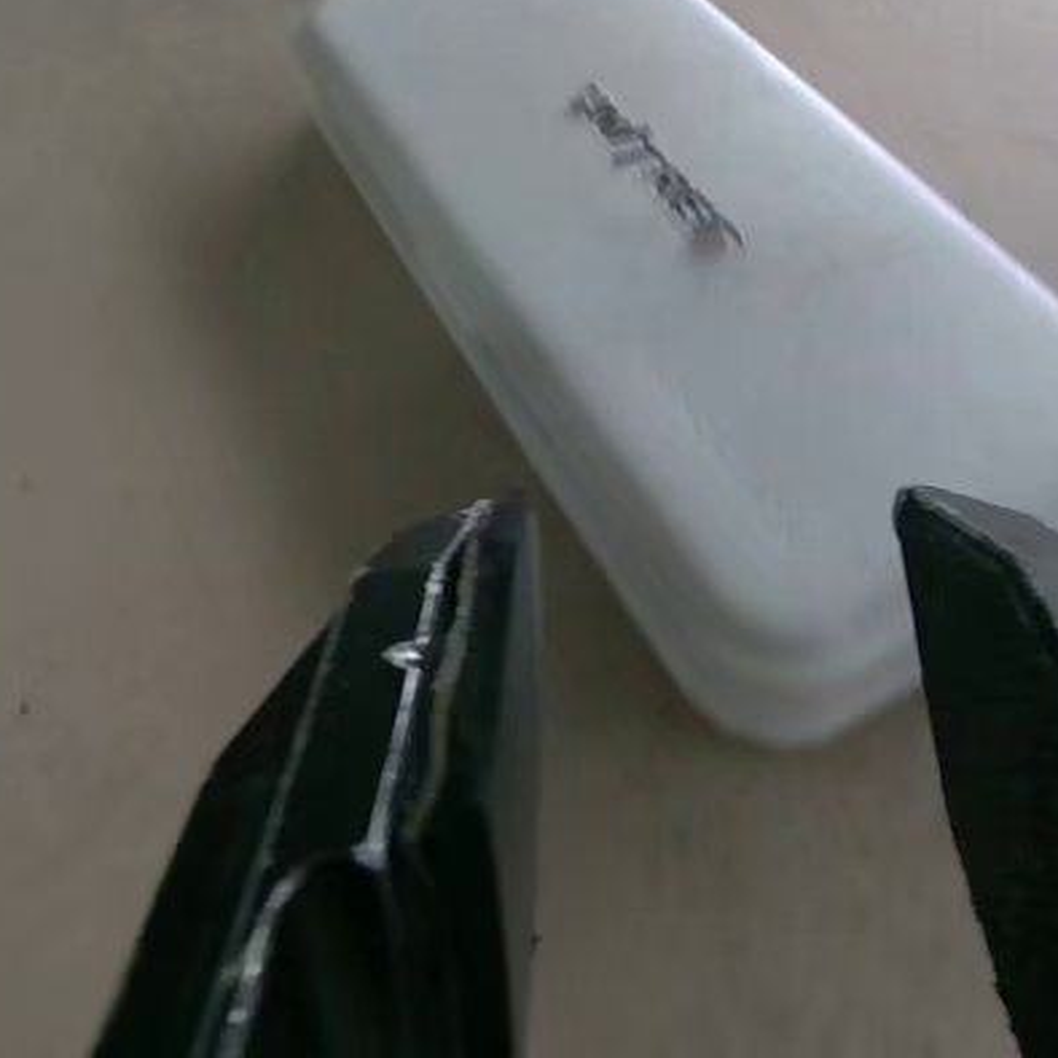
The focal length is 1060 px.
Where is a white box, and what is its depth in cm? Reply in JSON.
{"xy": [729, 294], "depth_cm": 16.9}
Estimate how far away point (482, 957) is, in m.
0.06
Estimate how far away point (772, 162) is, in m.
0.19
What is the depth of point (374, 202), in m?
0.22
